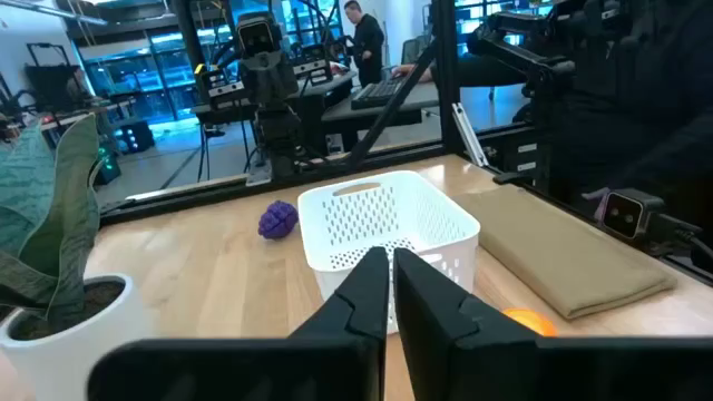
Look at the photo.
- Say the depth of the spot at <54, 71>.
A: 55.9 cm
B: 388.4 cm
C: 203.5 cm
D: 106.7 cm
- B
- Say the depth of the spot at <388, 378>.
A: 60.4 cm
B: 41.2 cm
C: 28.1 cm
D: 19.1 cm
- C
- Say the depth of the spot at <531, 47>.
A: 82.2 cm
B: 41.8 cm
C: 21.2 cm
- A
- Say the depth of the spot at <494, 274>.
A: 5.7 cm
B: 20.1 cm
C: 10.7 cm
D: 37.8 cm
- D
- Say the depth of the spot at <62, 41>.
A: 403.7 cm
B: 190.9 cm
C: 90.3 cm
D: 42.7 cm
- A
